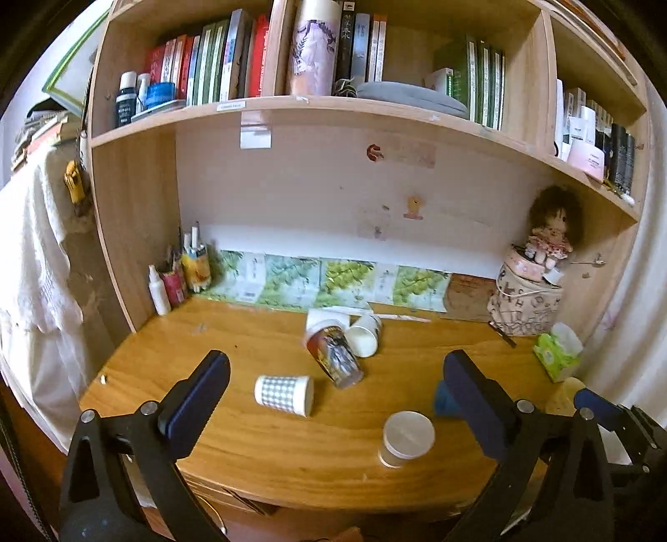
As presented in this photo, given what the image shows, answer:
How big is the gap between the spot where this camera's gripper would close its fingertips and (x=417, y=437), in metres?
0.256

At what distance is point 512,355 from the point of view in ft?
1.665

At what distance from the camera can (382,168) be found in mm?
543

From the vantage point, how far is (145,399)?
1.116 ft

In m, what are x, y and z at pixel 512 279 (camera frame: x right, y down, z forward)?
(0.469, 0.002, 0.552)

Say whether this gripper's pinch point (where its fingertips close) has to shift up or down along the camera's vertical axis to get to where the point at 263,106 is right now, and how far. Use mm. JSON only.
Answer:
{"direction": "up", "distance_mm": 239}

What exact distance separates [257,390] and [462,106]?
51.4 centimetres

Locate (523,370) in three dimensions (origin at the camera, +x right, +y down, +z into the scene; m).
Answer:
(0.460, 0.222, 0.463)

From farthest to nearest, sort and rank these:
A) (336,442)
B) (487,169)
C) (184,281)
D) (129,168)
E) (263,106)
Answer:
(184,281) → (487,169) → (129,168) → (336,442) → (263,106)

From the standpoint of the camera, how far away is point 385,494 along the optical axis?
261 mm

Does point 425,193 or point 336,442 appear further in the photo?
point 425,193

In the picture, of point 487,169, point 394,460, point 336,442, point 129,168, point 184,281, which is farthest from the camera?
point 184,281

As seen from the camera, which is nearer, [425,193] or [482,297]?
[425,193]

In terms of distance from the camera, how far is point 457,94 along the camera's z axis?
33.7 cm

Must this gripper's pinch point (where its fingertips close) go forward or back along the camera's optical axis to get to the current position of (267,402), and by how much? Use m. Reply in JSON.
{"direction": "forward", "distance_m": 0.227}

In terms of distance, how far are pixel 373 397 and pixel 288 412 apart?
15.2 cm

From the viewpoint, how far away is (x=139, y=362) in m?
0.407

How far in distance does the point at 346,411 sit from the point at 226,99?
579 millimetres

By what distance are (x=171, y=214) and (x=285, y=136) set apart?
1.201ft

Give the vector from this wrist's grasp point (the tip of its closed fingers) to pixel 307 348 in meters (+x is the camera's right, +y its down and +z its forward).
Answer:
(-0.047, 0.097, 0.336)

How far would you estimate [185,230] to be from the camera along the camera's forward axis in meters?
0.647

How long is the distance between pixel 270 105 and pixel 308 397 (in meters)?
0.411

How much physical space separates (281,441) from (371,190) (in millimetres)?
544

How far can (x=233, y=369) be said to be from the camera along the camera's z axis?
0.445 m

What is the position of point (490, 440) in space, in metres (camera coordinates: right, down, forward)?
(0.052, 0.054, 0.060)

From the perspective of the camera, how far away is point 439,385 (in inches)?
16.29

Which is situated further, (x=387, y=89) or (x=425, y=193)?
(x=425, y=193)
